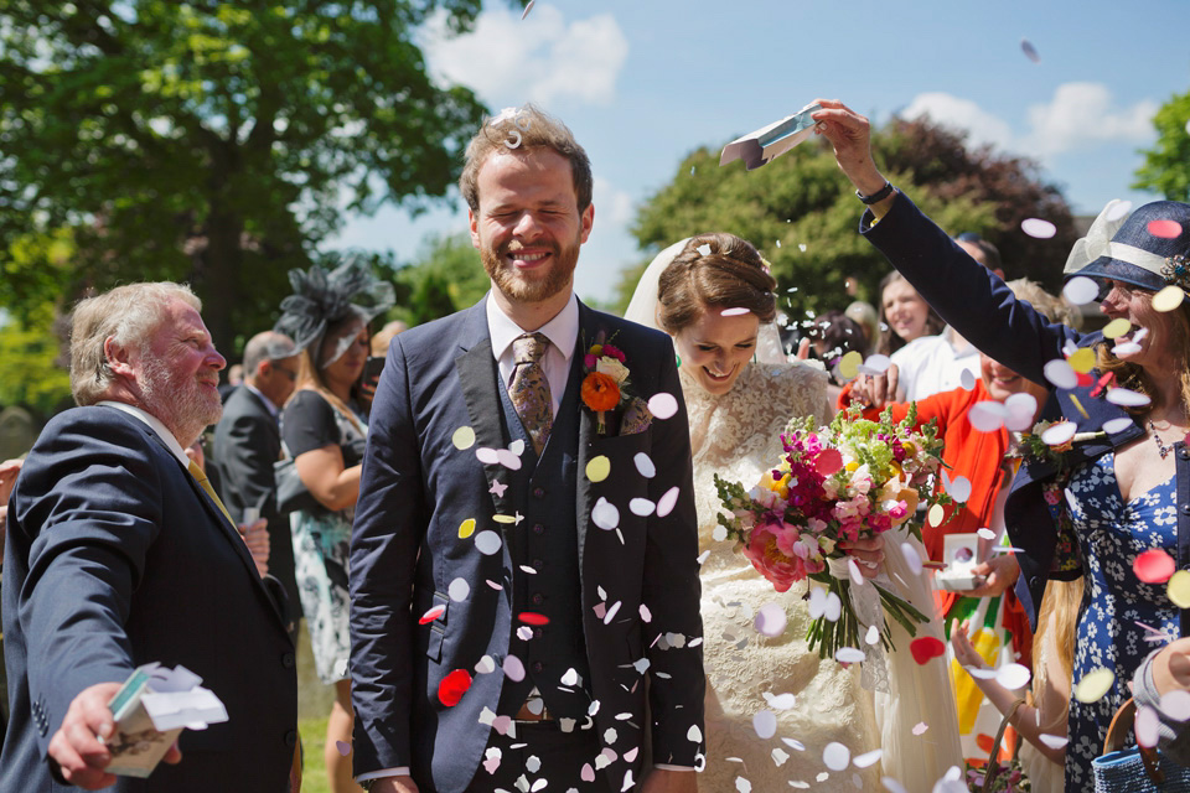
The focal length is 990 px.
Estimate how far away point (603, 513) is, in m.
2.525
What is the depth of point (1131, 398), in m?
2.625
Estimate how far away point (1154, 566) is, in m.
2.586
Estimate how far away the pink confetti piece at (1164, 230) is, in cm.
260.2
